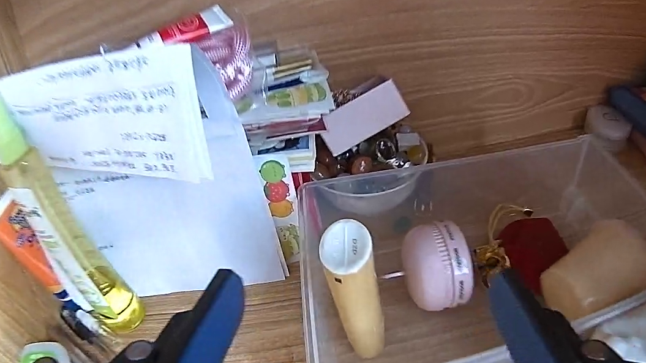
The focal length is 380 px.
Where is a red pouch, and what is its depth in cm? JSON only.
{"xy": [531, 246], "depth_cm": 27.6}
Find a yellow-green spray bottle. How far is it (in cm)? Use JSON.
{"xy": [56, 219], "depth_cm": 18.7}
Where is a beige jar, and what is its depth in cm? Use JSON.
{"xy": [598, 267], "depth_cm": 21.0}
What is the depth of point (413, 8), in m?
0.32
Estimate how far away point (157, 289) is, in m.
0.28
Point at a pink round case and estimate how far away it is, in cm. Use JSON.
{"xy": [437, 265], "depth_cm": 22.8}
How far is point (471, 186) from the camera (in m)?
0.30
